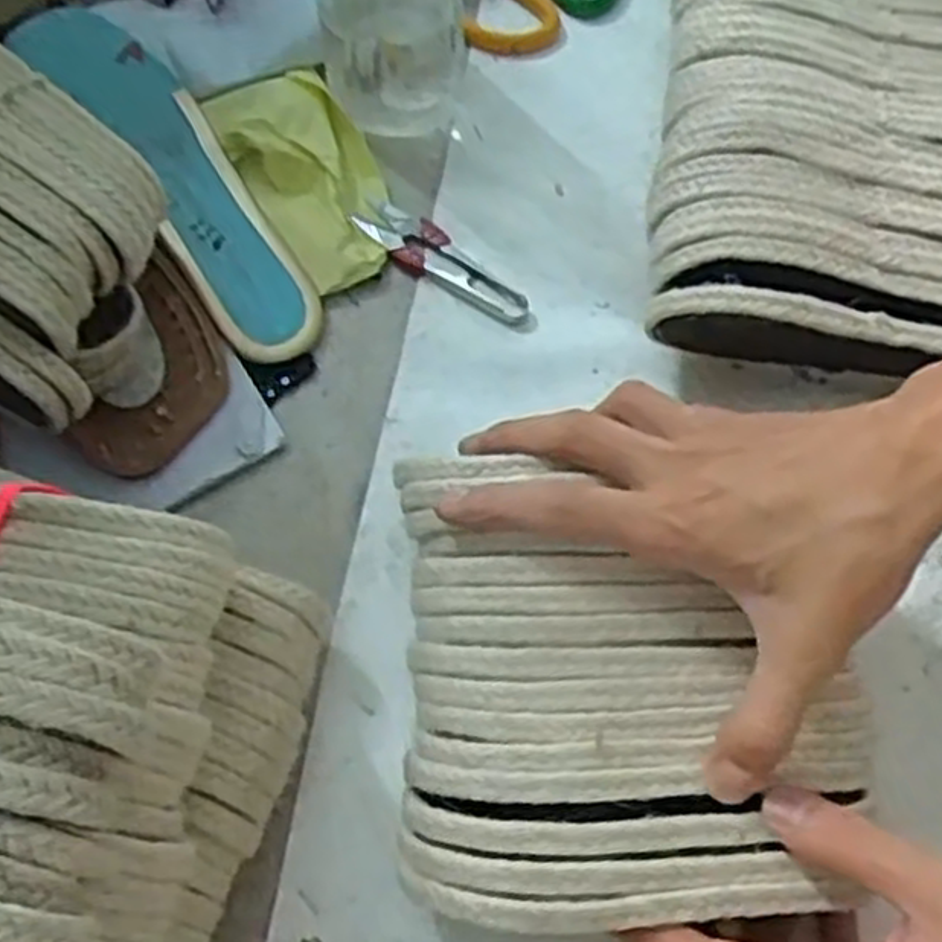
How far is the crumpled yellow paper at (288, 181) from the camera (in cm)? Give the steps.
Opposite edges: (253, 83), (376, 276)
Actual size ≈ 11.5 cm
Size in pixels = √((376 − 253)² + (276 − 83)²) = 229 px
Focal length ≈ 1110 px
Distance = focal length × actual size ÷ size in pixels = 1110 × 11.5 ÷ 229 = 55.7 cm
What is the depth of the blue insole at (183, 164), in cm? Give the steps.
Opposite edges: (52, 10), (310, 351)
Actual size ≈ 21.0 cm
Size in pixels = √((310 − 52)² + (351 − 10)²) = 428 px
Distance = focal length × actual size ÷ size in pixels = 1110 × 21.0 ÷ 428 = 54.5 cm
